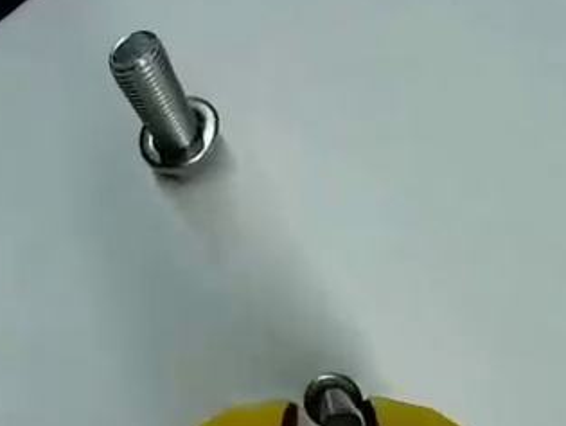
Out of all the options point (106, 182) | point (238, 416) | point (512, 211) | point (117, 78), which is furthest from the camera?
point (106, 182)

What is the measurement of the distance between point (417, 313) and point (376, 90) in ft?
0.346

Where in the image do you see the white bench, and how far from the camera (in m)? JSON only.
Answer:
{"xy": [487, 128], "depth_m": 0.162}

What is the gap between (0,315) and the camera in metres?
0.148

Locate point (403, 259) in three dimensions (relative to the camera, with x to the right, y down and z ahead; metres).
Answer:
(0.047, 0.018, 0.142)

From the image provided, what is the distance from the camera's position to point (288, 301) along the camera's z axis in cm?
14.0

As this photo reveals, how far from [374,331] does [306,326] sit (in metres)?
0.026

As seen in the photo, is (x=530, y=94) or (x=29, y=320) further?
(x=530, y=94)

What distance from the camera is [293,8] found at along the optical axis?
7.95 inches

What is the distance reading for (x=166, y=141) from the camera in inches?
5.78

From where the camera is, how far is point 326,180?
0.157 m

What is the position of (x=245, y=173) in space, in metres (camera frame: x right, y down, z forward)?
(-0.016, -0.017, 0.162)

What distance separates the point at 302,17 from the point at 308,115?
74 millimetres

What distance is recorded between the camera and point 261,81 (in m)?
0.181

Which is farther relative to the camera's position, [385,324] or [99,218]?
[99,218]

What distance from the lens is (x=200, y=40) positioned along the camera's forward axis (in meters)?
0.198

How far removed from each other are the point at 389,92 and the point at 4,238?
0.212 metres

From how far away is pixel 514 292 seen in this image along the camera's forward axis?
133 mm
